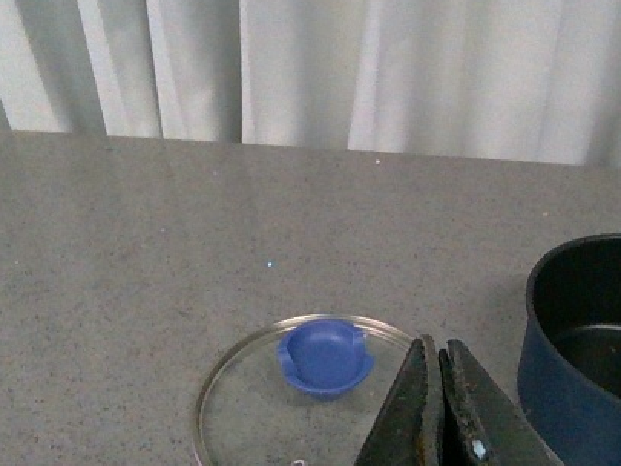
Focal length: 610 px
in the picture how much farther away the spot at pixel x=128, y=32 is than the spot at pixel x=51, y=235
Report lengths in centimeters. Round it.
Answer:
9
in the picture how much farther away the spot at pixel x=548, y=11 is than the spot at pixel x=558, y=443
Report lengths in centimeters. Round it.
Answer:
25
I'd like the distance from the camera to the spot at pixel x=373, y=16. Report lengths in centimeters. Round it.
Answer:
62
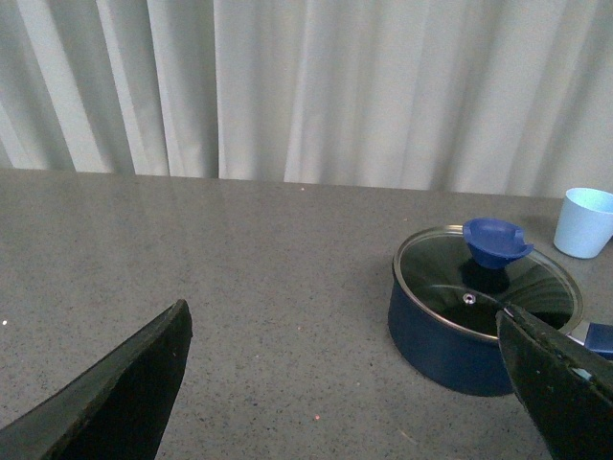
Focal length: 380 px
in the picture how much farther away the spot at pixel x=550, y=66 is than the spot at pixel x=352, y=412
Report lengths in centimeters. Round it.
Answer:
26
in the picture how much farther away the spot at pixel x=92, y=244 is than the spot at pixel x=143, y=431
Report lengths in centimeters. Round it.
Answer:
48
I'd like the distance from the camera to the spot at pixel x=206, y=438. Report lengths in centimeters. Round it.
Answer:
31
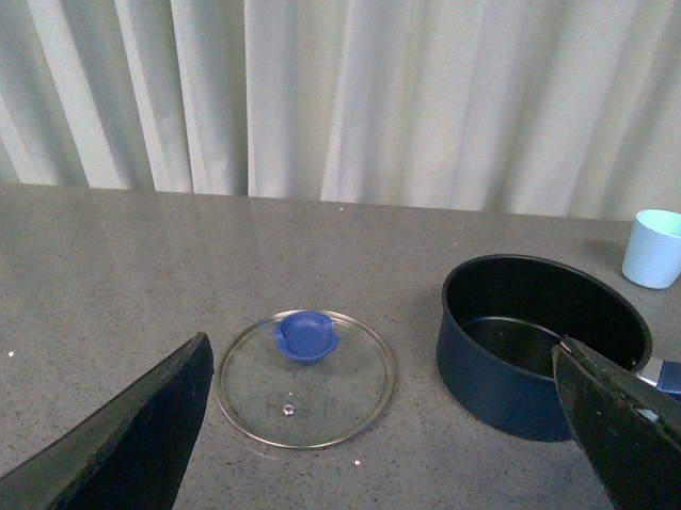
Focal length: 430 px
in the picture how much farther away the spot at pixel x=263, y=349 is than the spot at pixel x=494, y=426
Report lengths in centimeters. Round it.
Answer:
8
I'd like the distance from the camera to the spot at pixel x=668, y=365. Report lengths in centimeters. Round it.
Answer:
33
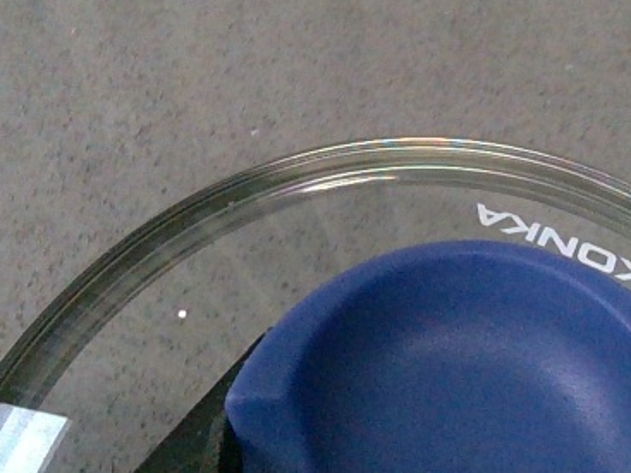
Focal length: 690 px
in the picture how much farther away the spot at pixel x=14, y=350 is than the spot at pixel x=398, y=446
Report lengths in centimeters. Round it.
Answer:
5
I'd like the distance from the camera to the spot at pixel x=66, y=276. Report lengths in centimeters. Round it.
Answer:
29
